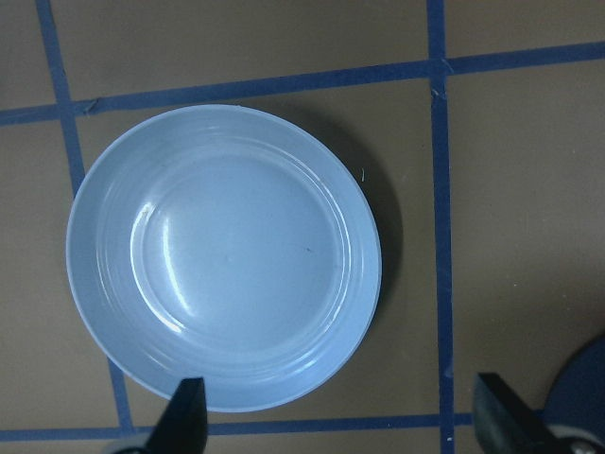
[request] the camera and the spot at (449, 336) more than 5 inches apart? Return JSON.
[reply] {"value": true}
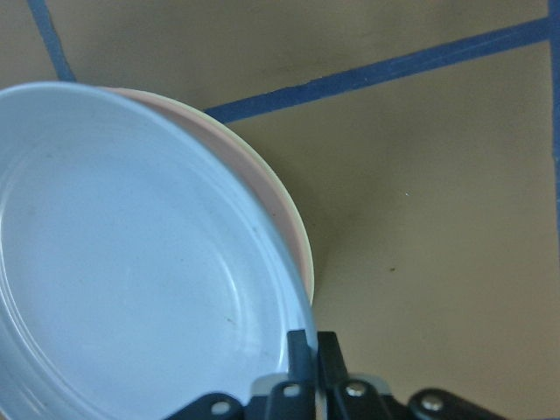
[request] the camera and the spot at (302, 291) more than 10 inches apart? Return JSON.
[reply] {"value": false}
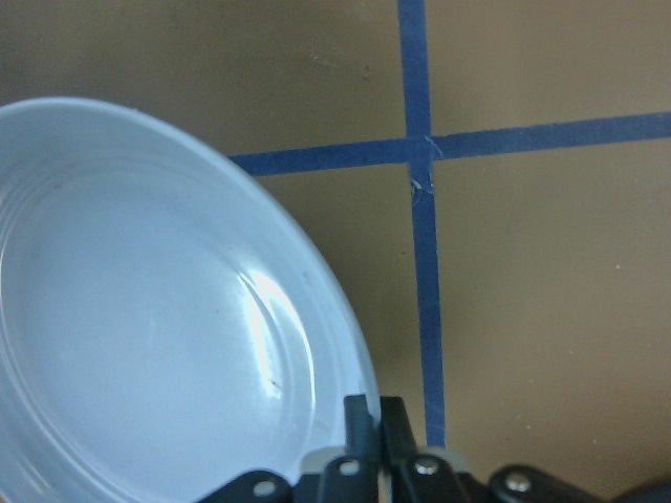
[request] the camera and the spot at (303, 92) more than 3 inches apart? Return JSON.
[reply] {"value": true}
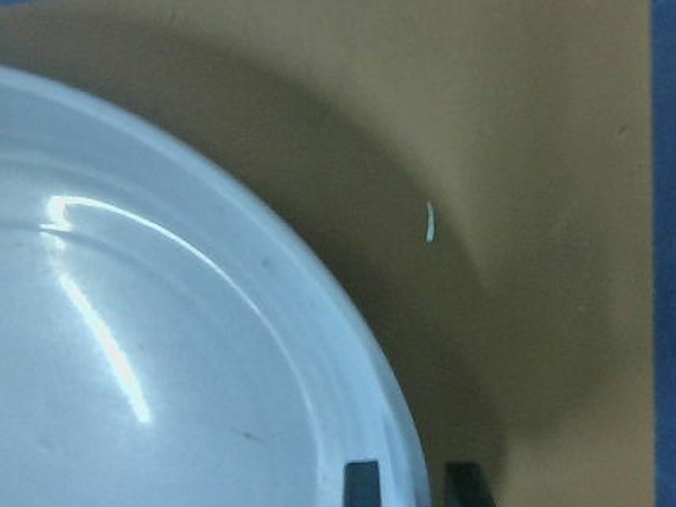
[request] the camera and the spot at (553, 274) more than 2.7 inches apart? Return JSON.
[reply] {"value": true}
